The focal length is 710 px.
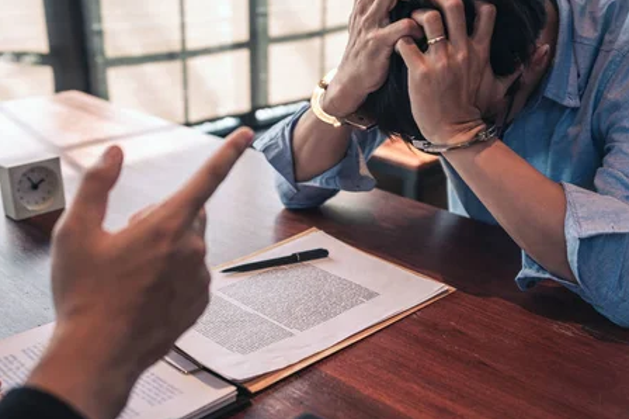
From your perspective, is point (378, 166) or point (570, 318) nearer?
point (570, 318)

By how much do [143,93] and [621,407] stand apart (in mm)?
2106

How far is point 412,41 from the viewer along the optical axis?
3.13ft

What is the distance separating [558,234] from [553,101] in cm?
29

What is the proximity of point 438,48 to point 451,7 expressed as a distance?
5 cm

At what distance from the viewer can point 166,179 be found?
54.2 inches

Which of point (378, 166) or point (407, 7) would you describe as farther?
point (378, 166)

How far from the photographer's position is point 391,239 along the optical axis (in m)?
1.14

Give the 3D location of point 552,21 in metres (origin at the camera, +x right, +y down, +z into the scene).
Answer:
(0.36, -0.29, 1.08)

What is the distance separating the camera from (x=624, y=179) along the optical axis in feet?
3.12

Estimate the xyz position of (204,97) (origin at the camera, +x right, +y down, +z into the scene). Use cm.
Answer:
(-41, -42, 270)

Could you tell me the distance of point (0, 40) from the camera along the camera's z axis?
217 cm

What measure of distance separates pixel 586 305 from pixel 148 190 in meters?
0.79

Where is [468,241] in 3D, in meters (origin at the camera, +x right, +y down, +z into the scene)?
(0.25, 0.05, 1.14)

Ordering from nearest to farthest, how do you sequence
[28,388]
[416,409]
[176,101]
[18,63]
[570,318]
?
[28,388]
[416,409]
[570,318]
[18,63]
[176,101]

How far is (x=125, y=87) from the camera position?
96.7 inches

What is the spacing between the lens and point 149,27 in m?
2.47

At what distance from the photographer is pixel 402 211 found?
49.6 inches

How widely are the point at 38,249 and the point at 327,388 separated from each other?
0.57 m

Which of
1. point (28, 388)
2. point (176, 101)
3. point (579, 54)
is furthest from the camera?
point (176, 101)

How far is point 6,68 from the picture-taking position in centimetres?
220

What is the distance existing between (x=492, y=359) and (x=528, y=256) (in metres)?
0.22

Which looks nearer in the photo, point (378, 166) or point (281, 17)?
point (378, 166)
